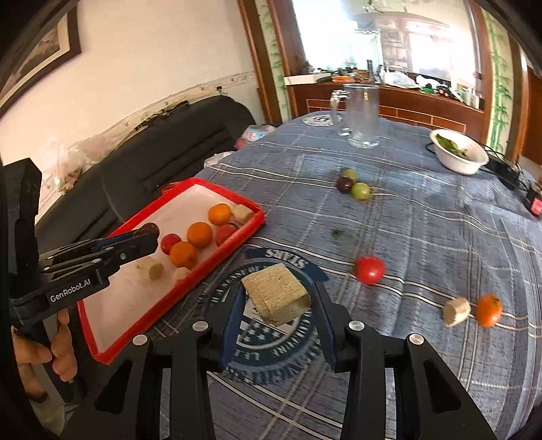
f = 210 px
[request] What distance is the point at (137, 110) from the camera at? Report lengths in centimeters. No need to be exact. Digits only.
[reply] 86
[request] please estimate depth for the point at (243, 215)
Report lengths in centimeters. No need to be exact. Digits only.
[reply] 28
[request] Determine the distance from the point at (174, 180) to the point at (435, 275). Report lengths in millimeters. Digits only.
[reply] 1079
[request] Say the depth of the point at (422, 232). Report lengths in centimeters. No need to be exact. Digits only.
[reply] 22
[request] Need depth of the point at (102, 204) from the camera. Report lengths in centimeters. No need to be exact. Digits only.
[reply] 70
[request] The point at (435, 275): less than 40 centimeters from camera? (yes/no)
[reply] yes
